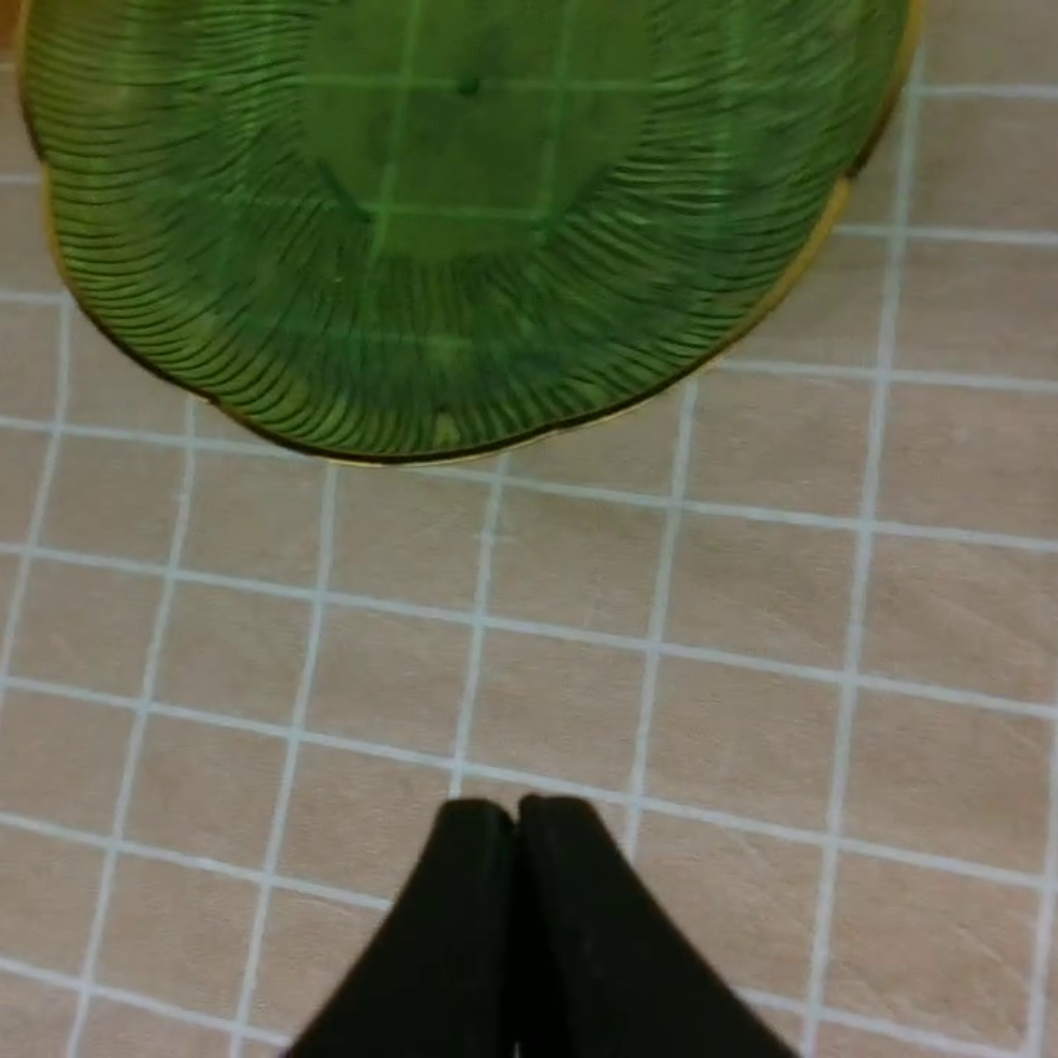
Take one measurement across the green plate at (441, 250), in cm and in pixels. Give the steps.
Actual size ≈ 21.2 cm
Edge pixels: (47, 232), (829, 232)
Size in pixels = 829 - 47 = 782 px
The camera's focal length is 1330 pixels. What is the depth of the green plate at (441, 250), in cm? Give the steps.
Depth = focal length · actual size / size in pixels = 1330 · 21.2 / 782 = 36.1 cm
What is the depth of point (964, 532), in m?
0.327
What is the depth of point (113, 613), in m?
0.388
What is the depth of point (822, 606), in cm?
33.3
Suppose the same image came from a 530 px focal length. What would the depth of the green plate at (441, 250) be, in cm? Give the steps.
Depth = focal length · actual size / size in pixels = 530 · 21.2 / 782 = 14.4 cm
